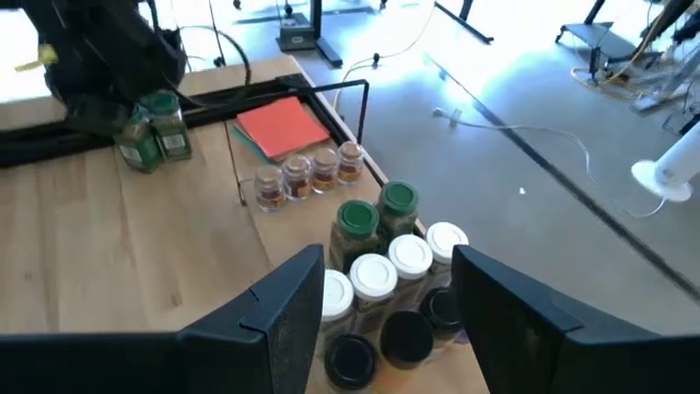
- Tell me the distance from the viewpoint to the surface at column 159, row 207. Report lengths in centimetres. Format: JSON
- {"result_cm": 53.6}
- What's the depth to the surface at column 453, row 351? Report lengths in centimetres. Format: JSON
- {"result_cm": 40.0}
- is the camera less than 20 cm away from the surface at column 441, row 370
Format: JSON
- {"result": false}
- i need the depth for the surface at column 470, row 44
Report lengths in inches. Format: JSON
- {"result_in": 111.8}
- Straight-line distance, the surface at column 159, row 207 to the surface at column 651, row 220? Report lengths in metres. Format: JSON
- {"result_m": 2.156}
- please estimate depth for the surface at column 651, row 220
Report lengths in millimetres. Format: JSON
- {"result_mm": 1756}
